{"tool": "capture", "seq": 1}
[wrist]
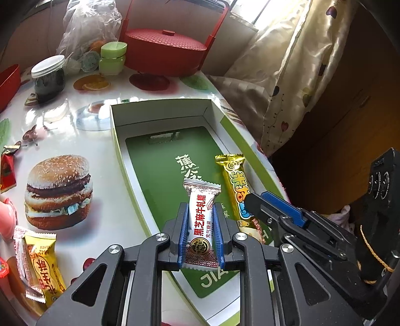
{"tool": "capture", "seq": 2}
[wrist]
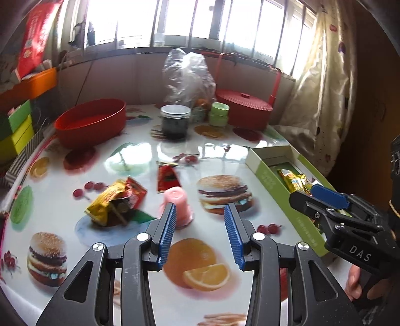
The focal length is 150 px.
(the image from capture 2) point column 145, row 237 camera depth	7.5 cm
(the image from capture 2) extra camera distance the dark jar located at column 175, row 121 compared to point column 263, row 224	12.9 cm
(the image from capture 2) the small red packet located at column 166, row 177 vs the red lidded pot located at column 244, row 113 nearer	The small red packet
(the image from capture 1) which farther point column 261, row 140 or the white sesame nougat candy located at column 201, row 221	Point column 261, row 140
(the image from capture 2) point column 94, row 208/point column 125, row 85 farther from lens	Point column 125, row 85
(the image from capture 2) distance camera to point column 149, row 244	7.4 cm
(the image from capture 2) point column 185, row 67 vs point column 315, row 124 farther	Point column 315, row 124
